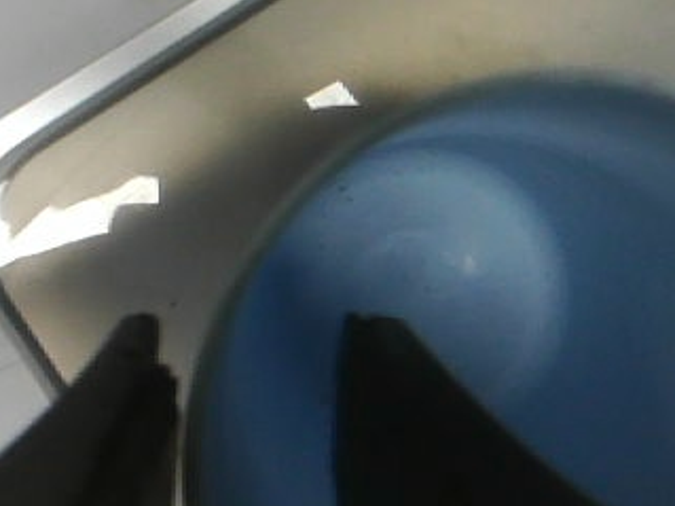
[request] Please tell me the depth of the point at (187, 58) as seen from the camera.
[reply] 175 mm.
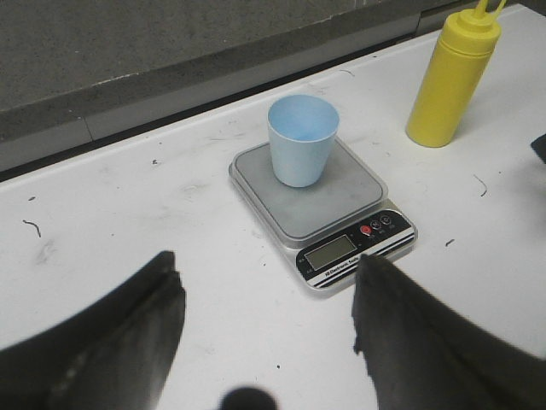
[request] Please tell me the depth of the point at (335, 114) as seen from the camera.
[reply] 427 mm.
